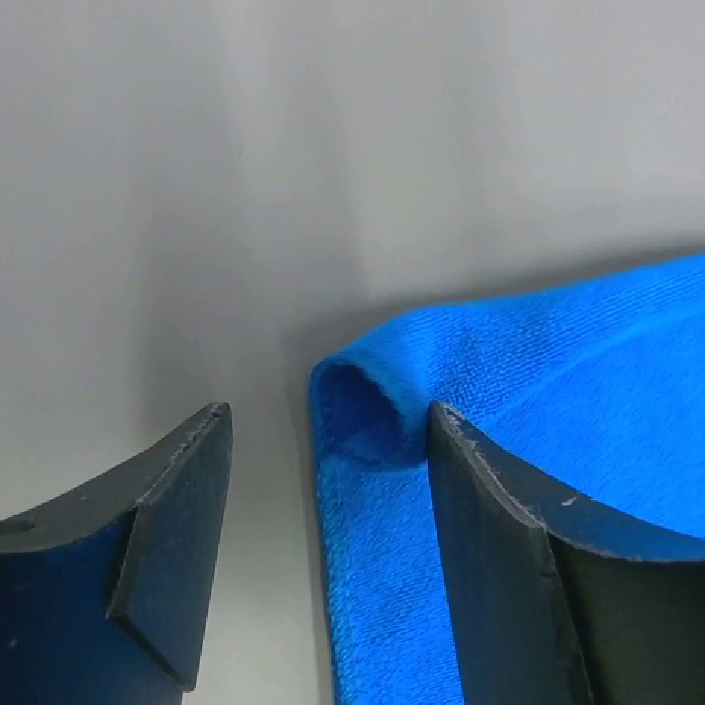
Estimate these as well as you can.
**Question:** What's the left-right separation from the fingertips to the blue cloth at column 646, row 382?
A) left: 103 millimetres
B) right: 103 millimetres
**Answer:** B)

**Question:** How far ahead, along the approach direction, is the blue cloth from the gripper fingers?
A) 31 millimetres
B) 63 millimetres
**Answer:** A)

